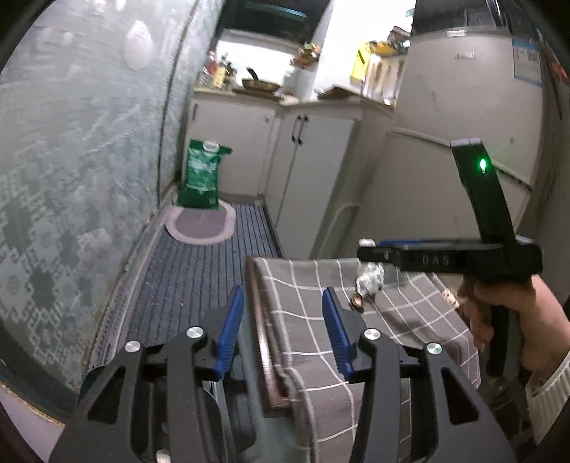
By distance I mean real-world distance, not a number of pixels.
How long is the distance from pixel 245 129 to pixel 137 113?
2.786 ft

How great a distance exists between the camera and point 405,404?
12.4 cm

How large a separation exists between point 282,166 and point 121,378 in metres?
1.18

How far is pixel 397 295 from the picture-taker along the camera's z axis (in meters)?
0.27

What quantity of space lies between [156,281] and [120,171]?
436 millimetres

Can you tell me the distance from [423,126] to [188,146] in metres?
1.24

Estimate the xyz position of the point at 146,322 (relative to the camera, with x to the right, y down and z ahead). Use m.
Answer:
(-0.435, 0.277, 0.563)

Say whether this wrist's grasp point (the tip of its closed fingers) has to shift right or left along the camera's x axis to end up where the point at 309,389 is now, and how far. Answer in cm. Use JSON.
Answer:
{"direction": "right", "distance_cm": 1.8}

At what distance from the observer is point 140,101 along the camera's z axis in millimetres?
456

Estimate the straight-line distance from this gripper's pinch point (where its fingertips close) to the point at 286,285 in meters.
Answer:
0.10

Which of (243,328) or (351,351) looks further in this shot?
(243,328)

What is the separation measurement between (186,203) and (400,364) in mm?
1369

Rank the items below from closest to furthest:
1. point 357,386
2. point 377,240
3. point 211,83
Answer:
point 357,386, point 377,240, point 211,83

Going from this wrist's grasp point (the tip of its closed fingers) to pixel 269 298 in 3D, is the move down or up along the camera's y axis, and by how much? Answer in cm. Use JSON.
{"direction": "down", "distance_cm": 2.3}

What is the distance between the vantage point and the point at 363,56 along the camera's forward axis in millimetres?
1043

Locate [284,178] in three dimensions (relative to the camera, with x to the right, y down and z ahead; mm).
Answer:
(8, -294, 1089)

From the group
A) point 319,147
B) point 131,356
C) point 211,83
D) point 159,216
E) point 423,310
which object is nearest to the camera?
point 131,356

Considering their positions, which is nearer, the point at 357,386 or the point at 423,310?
the point at 357,386

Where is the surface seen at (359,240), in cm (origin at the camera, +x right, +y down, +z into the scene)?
(21.0, 1.2, 57.7)

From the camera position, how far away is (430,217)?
13.70 inches

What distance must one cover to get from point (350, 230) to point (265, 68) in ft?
5.20

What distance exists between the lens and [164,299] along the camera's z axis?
666mm

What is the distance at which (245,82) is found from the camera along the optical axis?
129.5 centimetres

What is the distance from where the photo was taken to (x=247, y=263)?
0.811 feet

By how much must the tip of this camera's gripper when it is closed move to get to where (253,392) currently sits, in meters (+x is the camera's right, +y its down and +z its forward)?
(-0.029, 0.123, 0.049)

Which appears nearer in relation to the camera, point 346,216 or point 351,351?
point 351,351

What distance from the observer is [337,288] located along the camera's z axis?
0.26 m
